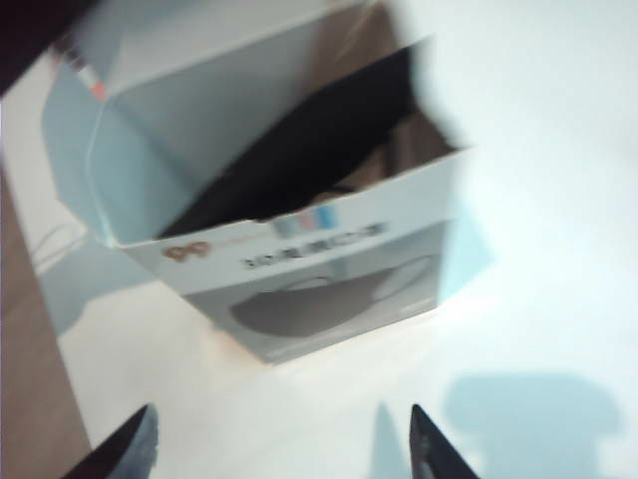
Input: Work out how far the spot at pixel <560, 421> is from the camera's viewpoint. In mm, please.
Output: It's about 243 millimetres away.
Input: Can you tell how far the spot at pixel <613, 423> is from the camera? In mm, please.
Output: Roughly 235 millimetres.
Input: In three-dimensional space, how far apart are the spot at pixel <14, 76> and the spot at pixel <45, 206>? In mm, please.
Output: ~359 millimetres
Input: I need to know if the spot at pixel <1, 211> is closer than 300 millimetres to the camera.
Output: no
